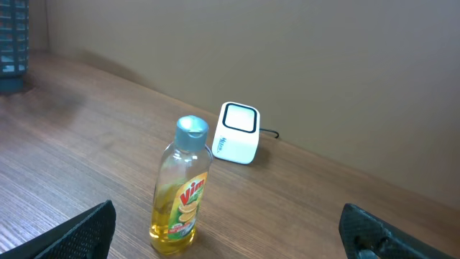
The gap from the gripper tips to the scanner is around 0.38 m.
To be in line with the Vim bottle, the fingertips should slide 0.04 m left.
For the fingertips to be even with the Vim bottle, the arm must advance 0.11 m.
